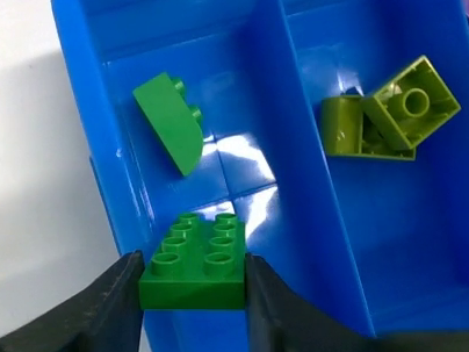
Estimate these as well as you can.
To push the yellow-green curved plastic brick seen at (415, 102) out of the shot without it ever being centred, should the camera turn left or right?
left
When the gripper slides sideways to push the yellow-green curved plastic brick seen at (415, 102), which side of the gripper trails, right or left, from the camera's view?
left
